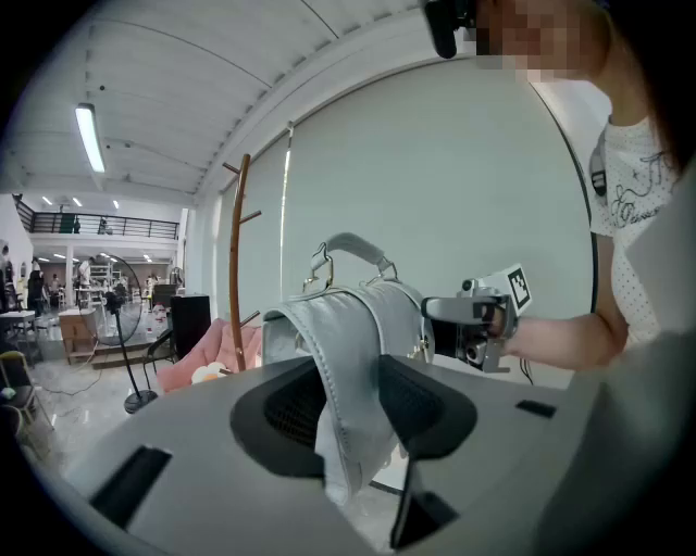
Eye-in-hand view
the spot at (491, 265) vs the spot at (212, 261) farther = spot at (212, 261)
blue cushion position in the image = not visible
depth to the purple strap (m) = not in view
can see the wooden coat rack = yes
